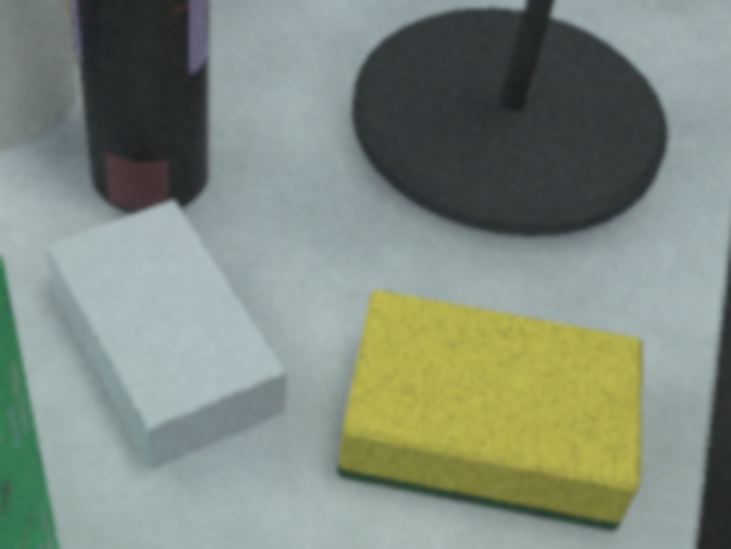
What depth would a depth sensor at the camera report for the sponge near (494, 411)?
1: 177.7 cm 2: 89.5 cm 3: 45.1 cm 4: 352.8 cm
3
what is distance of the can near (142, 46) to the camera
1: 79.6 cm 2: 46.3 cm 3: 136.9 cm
2
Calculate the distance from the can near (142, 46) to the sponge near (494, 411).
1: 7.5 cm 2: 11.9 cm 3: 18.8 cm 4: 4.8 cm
3
